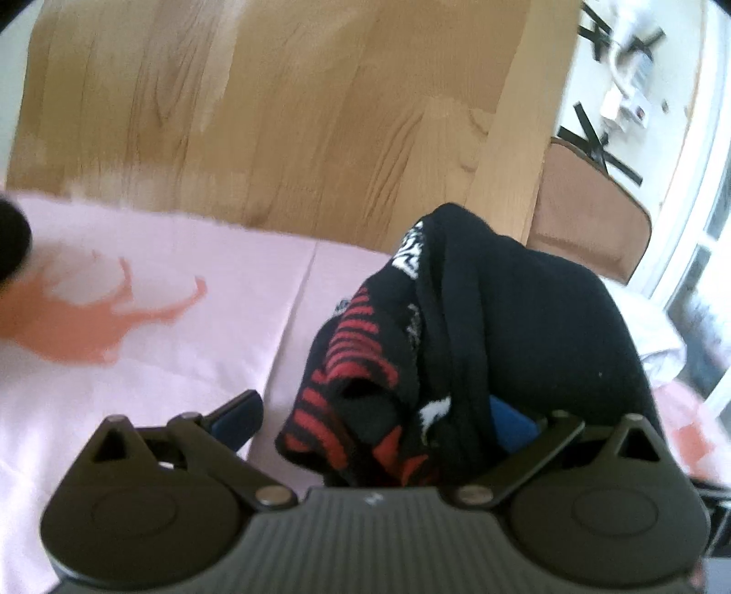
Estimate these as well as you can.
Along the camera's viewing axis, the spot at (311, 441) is 10.4cm out.
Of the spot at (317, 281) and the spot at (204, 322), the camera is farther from the spot at (317, 281).
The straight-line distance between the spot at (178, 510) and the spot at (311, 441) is 5.8cm.
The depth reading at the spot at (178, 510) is 4.9cm.
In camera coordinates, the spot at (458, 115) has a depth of 35.0cm.
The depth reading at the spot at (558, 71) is 32.5cm.
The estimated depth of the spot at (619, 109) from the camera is 33.1cm.
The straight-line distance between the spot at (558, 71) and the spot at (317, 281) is 42.1cm.
